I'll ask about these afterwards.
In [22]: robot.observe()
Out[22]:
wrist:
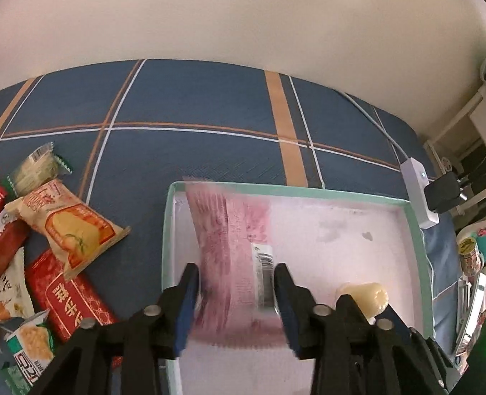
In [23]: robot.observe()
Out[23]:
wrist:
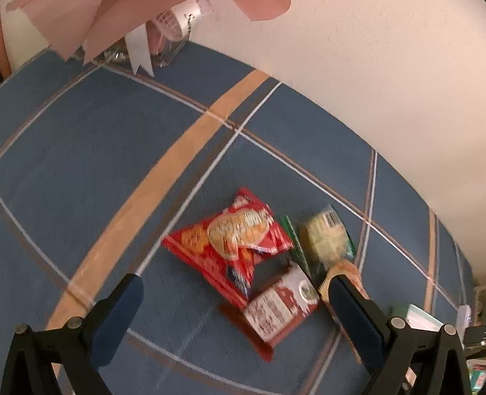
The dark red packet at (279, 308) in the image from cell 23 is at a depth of 0.15 meters.
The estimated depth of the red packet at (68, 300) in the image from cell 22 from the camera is 0.11 meters.
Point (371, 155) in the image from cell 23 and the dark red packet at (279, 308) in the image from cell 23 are 0.29 meters apart.
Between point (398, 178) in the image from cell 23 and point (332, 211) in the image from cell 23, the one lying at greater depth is point (398, 178) in the image from cell 23.
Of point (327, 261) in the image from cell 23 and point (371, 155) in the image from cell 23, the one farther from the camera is point (371, 155) in the image from cell 23.
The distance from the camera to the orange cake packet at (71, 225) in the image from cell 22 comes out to 0.11 meters.
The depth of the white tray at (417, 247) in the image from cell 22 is 0.21 meters.
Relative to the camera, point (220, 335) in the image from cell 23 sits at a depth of 0.15 meters.
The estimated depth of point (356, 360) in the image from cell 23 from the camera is 0.17 meters.
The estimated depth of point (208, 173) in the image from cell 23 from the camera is 0.21 meters.
